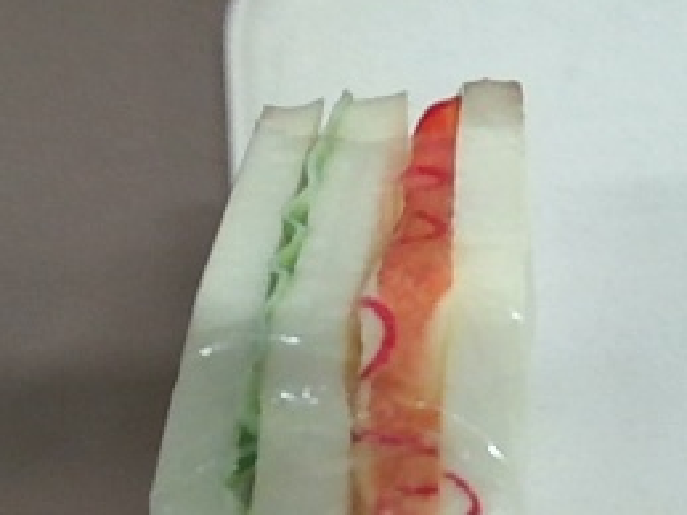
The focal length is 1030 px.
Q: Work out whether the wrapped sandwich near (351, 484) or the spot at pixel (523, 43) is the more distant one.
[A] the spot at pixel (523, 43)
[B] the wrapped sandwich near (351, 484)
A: [A]
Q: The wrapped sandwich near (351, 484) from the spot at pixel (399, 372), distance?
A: 2.0 cm
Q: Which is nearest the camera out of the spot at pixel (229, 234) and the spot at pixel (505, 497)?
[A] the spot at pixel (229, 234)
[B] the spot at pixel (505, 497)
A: [B]
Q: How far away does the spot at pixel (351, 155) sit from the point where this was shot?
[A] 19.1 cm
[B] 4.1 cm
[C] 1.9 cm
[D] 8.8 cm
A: [A]
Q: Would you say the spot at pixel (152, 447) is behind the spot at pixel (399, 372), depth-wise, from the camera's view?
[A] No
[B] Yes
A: [B]
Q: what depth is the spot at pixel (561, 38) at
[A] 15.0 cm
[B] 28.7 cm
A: [B]
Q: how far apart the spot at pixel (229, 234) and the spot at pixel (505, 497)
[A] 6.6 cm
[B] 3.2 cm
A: [A]
